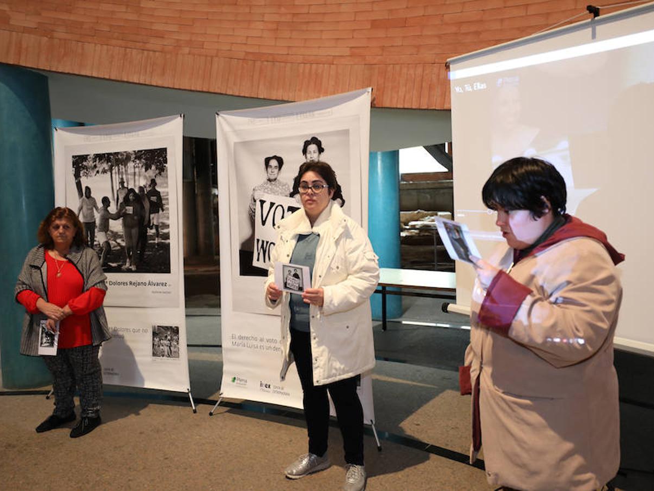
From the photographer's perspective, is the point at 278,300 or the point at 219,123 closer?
the point at 278,300

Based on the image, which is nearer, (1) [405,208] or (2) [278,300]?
(2) [278,300]

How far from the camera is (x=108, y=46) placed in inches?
155

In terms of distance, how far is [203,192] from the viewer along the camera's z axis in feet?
37.3

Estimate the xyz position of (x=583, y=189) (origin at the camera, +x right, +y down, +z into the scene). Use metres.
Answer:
(1.20, -0.26, 2.26)

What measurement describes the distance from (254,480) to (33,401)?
2291 millimetres

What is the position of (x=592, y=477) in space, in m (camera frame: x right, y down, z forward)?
(0.74, 0.64, 1.34)

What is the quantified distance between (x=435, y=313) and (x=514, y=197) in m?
5.90

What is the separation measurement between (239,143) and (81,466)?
2202mm

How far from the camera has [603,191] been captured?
2204 millimetres

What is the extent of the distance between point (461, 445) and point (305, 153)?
2.06 meters

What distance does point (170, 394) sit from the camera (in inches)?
157

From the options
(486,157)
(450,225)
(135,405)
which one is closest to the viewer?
(450,225)

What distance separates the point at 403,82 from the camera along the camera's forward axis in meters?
3.37

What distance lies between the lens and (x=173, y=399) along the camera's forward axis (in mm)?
3875

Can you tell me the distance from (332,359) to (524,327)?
51.0 inches

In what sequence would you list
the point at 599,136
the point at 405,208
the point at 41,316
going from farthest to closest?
the point at 405,208 → the point at 41,316 → the point at 599,136

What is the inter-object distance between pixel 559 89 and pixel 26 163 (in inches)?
157

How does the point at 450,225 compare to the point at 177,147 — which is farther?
the point at 177,147

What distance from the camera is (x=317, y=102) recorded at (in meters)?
3.09

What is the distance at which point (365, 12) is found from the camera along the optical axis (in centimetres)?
353

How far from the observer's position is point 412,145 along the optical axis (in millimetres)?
5872

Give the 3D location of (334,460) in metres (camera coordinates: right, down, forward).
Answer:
(0.05, 1.24, 2.82)
